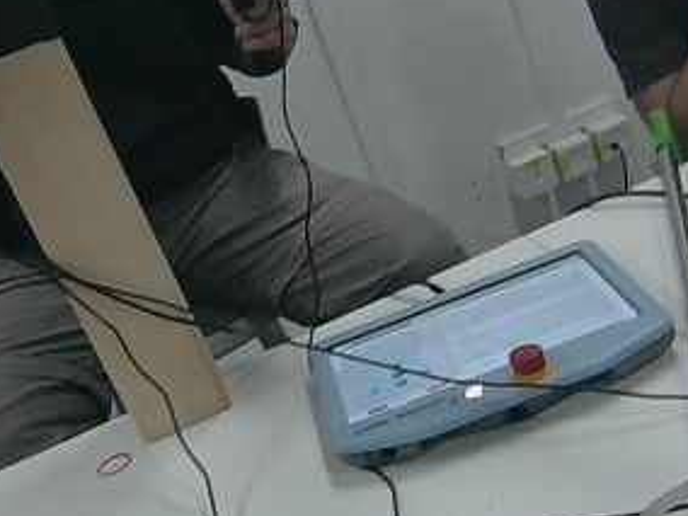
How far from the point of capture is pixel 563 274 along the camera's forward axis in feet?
3.36

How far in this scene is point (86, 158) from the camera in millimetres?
971

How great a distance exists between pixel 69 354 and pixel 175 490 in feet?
1.30

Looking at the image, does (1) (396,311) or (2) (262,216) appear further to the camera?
(2) (262,216)

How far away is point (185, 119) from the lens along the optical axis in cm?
140.3

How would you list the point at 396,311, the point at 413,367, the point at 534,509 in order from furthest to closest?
1. the point at 396,311
2. the point at 413,367
3. the point at 534,509

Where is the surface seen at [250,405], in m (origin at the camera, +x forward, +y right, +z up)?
(1.054, -0.088, -0.139)

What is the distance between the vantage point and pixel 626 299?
3.103 ft

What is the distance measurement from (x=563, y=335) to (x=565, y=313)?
3.9cm

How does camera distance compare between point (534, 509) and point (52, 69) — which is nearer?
point (534, 509)

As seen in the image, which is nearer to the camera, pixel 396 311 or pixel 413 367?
pixel 413 367

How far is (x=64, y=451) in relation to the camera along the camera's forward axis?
3.608ft

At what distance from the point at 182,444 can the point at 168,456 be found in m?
0.02

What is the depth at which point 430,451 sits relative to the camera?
2.871 ft

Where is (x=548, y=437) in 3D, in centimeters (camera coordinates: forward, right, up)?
(84.0, 15.3, -13.4)

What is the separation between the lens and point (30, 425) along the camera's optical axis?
1.26 meters

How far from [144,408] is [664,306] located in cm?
47.1

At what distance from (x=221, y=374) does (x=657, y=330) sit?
1.526 feet

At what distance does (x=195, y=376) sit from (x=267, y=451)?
0.11 meters

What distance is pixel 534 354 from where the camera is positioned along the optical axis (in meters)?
0.89

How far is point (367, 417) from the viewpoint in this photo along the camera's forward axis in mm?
905

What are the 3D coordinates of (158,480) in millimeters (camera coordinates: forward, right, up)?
(984, -163, -196)

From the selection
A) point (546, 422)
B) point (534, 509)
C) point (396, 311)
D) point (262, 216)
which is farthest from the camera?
point (262, 216)
